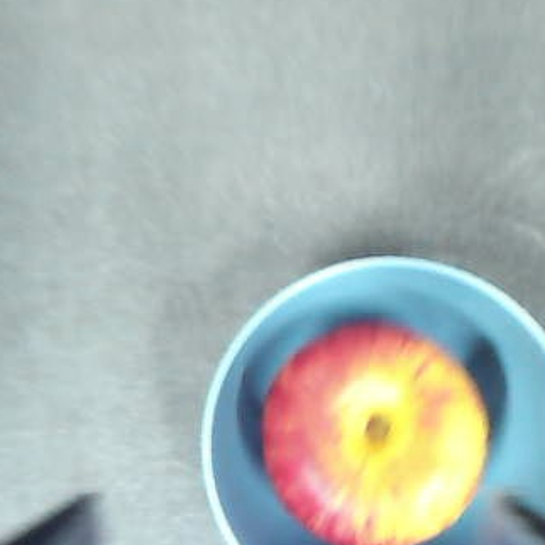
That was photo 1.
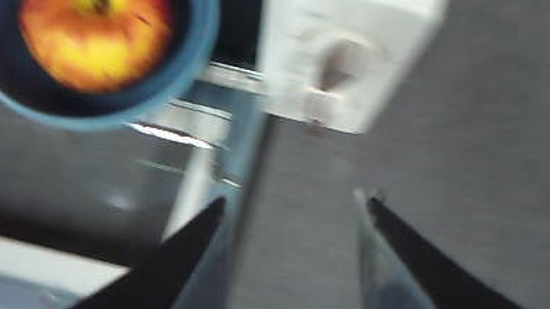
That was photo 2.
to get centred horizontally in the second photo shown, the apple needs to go right.
